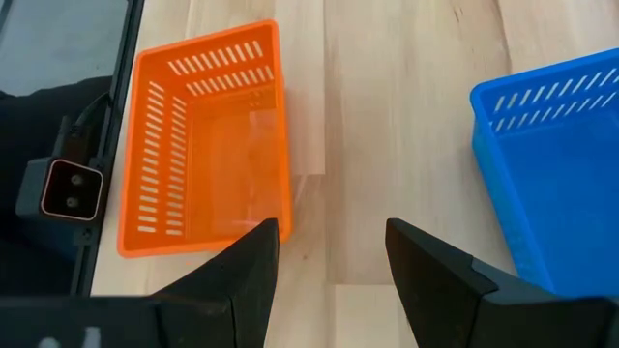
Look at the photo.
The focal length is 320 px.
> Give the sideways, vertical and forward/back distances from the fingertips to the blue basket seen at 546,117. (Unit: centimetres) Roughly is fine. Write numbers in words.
right fourteen centimetres; up two centimetres; forward ten centimetres
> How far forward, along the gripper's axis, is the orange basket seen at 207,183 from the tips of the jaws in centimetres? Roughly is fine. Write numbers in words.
fourteen centimetres
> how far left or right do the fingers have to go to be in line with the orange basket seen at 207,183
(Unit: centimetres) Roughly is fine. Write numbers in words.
left nine centimetres
